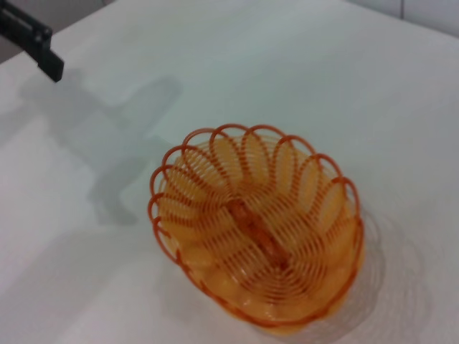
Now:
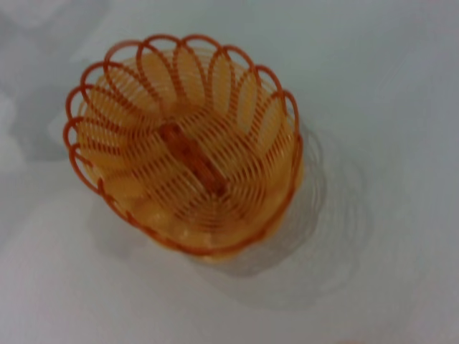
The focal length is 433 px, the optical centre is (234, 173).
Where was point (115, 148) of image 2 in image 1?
[188, 220]
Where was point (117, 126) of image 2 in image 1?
[190, 200]
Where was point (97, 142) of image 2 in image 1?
[173, 215]
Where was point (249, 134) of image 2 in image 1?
[310, 213]
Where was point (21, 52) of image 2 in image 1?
[102, 127]
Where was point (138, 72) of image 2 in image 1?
[210, 154]
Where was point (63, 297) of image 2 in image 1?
out of view
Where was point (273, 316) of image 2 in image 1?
out of view
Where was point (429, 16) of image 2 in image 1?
out of view
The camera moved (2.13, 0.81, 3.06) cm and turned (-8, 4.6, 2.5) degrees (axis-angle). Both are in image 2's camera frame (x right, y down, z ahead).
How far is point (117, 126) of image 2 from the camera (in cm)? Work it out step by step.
Same point in image 1: (190, 200)
Lens distortion: small
With the camera's turn undone = (190, 200) rotated by (8, -4.6, -2.5) degrees = (154, 142)
Disparity in x = 154 - 117 = 37 px
Pixels from centre = 154 - 234 = -80 px
Depth = (focal length * move right - pixels from centre * move ahead) / disparity = (433 * 2.13 - (-80) * 3.06) / 37 = (922.29 - (-244.8)) / 37 = 1167.09 / 37 = 31.5 cm
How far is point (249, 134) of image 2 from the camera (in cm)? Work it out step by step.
Same point in image 1: (310, 213)
Lens distortion: small
With the camera's turn undone = (310, 213) rotated by (8, -4.6, -2.5) degrees = (275, 150)
Disparity in x = 275 - 249 = 26 px
Pixels from centre = 275 - 234 = 41 px
Depth = (focal length * move right - pixels from centre * move ahead) / disparity = (433 * 2.13 - 41 * 3.06) / 26 = (922.29 - 125.46) / 26 = 796.83 / 26 = 30.6 cm
